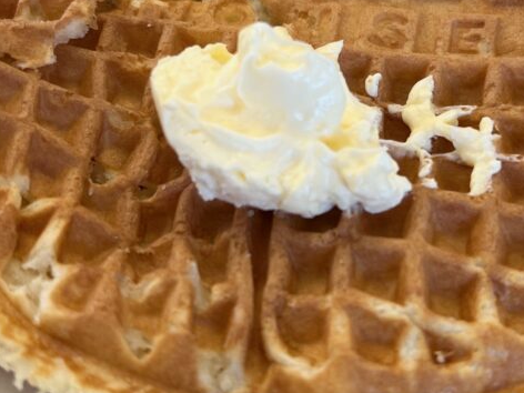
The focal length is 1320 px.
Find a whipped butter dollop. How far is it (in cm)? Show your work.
Pixel: (274, 128)
Opposite edges: (153, 68), (409, 189)
Apparent span = sqrt((409 - 153)^2 + (189 - 68)^2) = 283 px
True span ≈ 5.5 cm
Depth = focal length * true span / apparent span = 1320 * 5.5 / 283 = 25.7 cm
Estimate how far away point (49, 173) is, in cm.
27.1
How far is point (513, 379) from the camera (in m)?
0.248
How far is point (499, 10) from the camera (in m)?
0.302
